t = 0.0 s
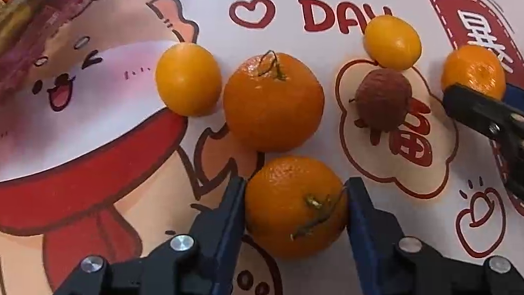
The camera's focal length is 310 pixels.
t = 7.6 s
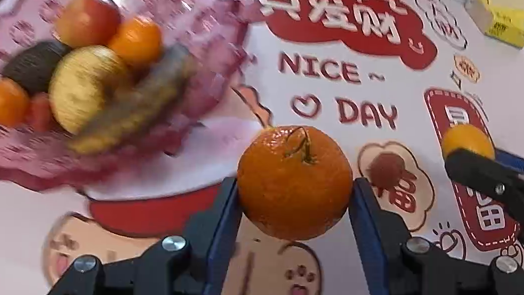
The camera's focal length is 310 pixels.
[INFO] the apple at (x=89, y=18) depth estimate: 23 centimeters
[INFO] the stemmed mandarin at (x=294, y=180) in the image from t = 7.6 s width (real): 4 centimeters
